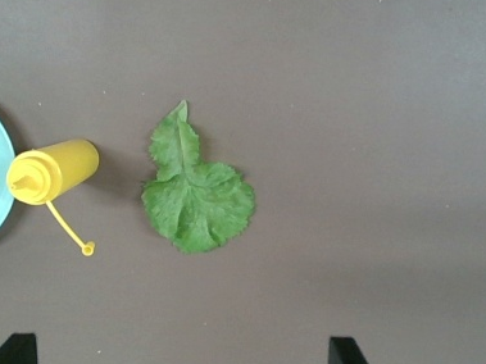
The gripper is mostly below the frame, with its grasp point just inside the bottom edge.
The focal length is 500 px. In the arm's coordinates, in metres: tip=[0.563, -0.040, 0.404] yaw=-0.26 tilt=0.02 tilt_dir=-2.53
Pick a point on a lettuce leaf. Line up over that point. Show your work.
Lettuce leaf: pixel (194, 194)
Going straight down, the gripper lands at: (211, 175)
Error right in the image ≈ -0.019 m
Error up in the image ≈ -0.022 m
Image right, in the arm's axes = (cos(yaw), sin(yaw)) = (cos(-0.26), sin(-0.26)) = (0.966, -0.257)
Image up, in the arm's axes = (-sin(yaw), cos(yaw)) = (0.257, 0.966)
Move = error right * image right + error up * image up = -0.019 * (0.966, -0.257) + (-0.022) * (0.257, 0.966) = (-0.024, -0.016) m
New position = tip + move = (0.563, -0.040) + (-0.024, -0.016) = (0.539, -0.056) m
Distance to move = sqrt((-0.024)^2 + (-0.016)^2) = 0.029 m
Lined up before moving (within 0.02 m)? 0.029 >= 0.02, so no
